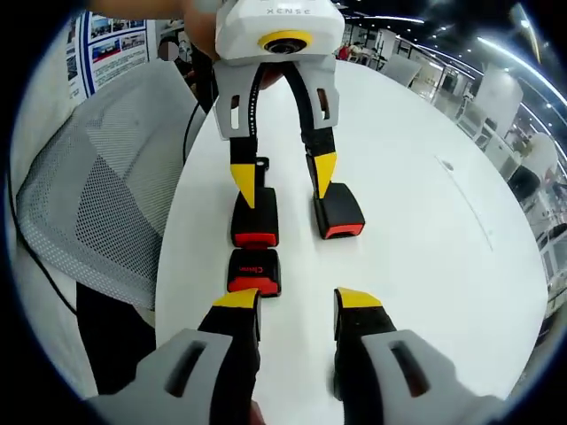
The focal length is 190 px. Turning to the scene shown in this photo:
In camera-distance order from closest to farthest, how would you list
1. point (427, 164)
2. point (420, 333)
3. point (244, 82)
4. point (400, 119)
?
point (244, 82), point (420, 333), point (427, 164), point (400, 119)

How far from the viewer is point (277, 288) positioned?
15.8 cm

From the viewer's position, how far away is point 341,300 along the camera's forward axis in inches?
3.65

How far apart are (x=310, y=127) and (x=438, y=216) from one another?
292 mm

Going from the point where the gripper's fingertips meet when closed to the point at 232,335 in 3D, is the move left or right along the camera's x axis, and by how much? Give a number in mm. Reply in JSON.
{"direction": "left", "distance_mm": 28}

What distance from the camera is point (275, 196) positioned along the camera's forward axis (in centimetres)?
21.4

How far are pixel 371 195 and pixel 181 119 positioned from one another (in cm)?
39.8

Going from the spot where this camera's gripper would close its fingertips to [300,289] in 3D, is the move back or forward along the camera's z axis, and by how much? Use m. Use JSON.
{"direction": "forward", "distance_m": 0.056}

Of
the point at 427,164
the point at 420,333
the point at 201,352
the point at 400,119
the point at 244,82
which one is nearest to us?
the point at 201,352

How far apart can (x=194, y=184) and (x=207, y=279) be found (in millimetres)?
149

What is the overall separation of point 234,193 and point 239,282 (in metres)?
0.136

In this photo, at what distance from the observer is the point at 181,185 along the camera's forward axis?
9.94 inches

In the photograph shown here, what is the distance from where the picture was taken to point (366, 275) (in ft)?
0.638

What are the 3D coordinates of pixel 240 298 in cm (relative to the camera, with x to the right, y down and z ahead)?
(-2.7, 4.7, 9.3)

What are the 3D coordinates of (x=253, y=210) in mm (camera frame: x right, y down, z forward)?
(-37, -3, 195)

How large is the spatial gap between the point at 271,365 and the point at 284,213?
17.6 centimetres

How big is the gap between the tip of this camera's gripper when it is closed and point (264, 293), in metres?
0.043

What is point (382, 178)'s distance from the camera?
301mm

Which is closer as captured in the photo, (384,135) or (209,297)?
(209,297)

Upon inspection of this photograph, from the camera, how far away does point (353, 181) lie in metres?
0.288

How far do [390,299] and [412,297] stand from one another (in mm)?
36

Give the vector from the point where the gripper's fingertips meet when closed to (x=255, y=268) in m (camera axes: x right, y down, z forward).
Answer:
(-0.034, -0.012, 0.036)

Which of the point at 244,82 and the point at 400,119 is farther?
the point at 400,119

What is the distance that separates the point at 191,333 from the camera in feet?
0.189

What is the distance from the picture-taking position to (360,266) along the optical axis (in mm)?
201

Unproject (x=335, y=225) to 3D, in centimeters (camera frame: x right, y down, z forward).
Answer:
(4.9, 1.3, 19.6)

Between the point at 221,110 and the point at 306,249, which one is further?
the point at 306,249
